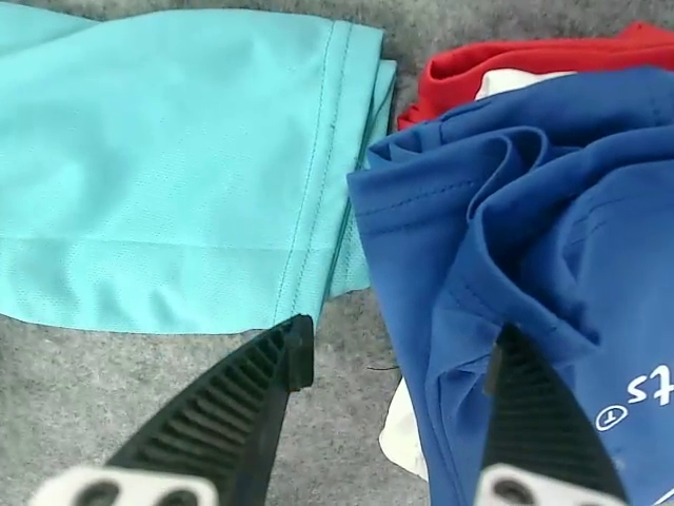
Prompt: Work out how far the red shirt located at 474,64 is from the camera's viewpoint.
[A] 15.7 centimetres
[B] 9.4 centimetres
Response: A

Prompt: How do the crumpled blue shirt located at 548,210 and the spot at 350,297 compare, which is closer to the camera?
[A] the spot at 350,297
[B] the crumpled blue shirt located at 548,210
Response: B

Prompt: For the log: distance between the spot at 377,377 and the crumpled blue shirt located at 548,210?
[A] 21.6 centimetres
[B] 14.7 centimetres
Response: B

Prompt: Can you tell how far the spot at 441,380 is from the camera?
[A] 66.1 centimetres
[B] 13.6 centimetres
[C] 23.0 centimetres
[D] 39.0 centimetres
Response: B

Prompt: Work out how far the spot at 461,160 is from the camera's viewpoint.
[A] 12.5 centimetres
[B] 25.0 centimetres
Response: A

